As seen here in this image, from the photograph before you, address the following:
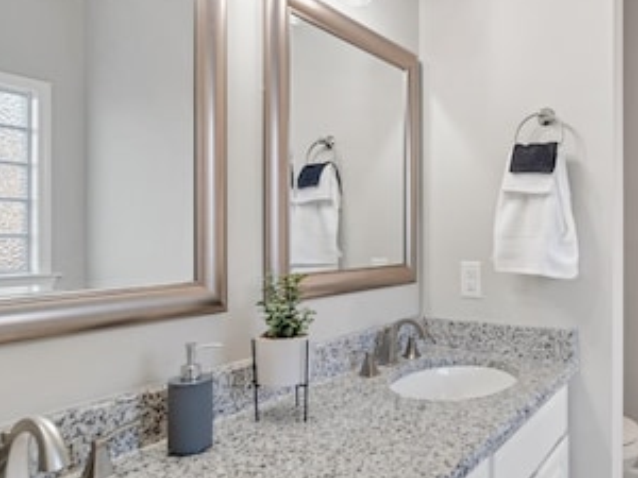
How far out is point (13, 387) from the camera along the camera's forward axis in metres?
0.95

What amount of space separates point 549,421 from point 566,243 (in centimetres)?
52

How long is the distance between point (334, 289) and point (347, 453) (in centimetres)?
58

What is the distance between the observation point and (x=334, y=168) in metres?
1.52

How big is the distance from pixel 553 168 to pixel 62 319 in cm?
123

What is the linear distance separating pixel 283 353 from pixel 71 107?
59 centimetres

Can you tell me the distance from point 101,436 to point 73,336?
0.58 feet

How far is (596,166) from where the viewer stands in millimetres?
1392

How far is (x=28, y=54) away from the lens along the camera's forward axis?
100 cm

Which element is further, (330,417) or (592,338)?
(592,338)

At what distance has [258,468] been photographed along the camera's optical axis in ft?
3.04

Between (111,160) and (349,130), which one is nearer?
(111,160)

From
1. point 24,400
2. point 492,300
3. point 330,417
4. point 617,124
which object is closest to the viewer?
point 24,400

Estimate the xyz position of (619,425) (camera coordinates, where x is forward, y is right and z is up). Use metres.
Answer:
(1.41, 0.95, -0.60)

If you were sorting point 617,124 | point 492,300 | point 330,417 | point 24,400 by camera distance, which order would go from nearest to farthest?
point 24,400 < point 330,417 < point 617,124 < point 492,300

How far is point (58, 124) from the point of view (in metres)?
1.03

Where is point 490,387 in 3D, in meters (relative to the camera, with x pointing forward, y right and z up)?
(1.46, 0.53, -0.45)

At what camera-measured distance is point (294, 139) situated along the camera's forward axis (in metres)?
1.38

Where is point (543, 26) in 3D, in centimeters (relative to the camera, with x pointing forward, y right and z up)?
(150, 73, 69)

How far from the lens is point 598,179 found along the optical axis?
1.39 meters

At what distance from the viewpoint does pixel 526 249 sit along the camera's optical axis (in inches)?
56.2

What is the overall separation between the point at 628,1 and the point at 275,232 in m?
2.23
